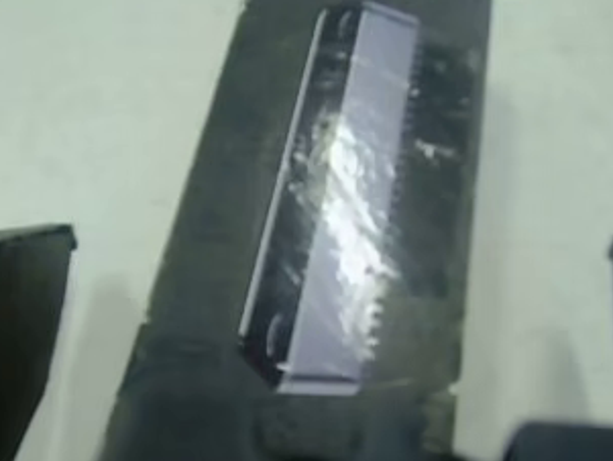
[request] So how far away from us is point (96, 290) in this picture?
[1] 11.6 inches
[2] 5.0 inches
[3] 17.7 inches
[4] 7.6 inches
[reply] 2
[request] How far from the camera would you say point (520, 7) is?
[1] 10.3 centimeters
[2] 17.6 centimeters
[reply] 2
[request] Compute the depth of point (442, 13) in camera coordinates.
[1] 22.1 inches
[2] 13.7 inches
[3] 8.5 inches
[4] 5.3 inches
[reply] 4
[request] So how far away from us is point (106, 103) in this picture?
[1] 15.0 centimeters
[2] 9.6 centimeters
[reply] 1
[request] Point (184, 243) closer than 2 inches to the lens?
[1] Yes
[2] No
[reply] 2
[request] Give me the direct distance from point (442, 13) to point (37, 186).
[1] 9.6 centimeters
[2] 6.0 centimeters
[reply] 1
